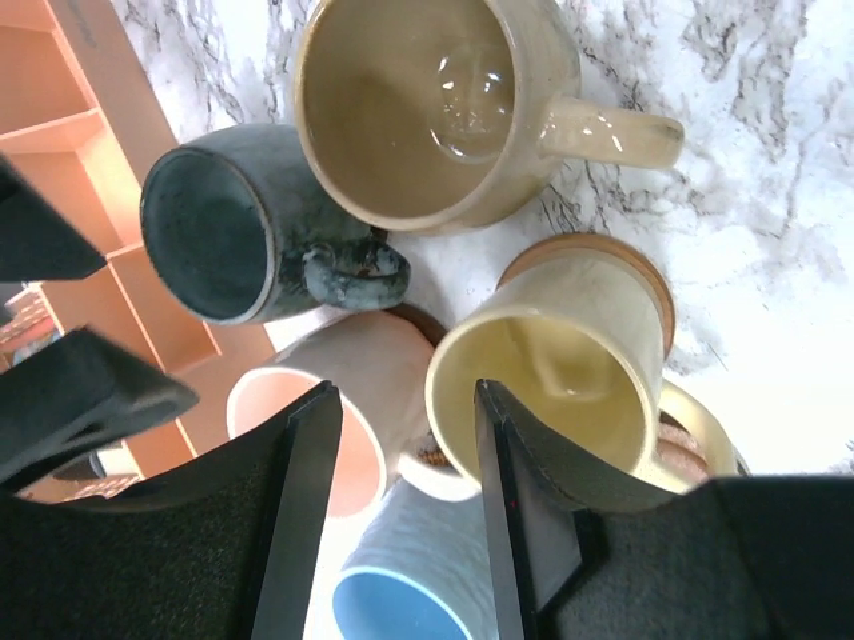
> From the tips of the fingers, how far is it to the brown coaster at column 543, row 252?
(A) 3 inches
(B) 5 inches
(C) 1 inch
B
